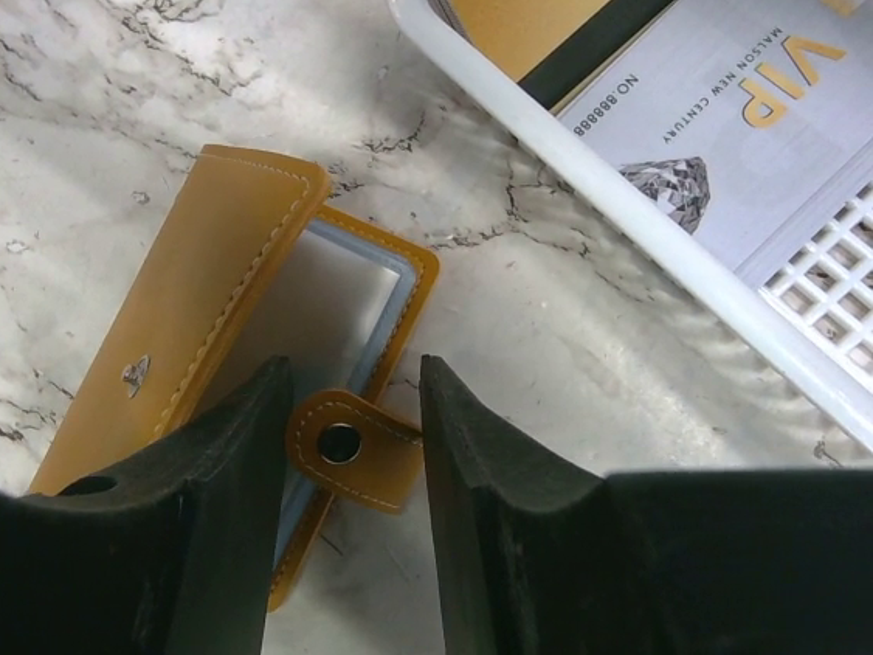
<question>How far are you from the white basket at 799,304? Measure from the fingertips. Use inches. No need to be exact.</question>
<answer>4 in</answer>
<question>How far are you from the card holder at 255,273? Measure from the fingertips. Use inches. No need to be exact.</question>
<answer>2 in</answer>
